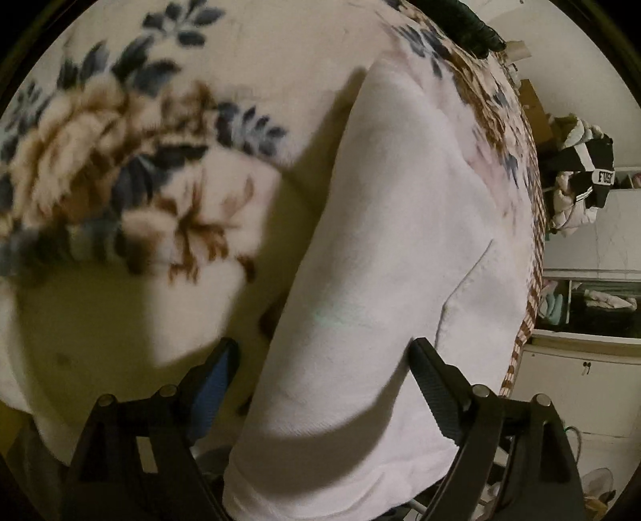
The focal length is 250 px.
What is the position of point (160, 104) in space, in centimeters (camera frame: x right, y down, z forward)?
(-8.4, -8.8, 8.4)

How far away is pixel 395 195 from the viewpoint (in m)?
0.097

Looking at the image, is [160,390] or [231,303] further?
[231,303]

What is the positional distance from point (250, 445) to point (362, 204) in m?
0.120

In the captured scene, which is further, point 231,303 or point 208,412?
point 231,303

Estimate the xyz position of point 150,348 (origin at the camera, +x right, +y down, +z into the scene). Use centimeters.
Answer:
(-8.4, 3.6, 9.4)

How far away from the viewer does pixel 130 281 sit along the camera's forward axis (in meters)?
0.089

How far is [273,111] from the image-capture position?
0.115m

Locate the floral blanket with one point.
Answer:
(120, 168)

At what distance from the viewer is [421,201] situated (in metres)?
0.105

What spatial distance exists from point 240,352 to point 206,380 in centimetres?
3.6

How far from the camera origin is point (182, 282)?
0.104 meters

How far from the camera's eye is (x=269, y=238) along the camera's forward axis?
0.124 meters

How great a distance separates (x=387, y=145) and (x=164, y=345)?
14.0cm

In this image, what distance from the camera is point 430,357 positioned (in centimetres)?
10.2

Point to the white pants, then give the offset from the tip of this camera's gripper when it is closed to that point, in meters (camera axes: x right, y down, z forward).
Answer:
(392, 256), offset (0.029, -0.042, -0.031)

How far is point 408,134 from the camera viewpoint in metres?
0.098

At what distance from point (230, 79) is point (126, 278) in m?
0.117
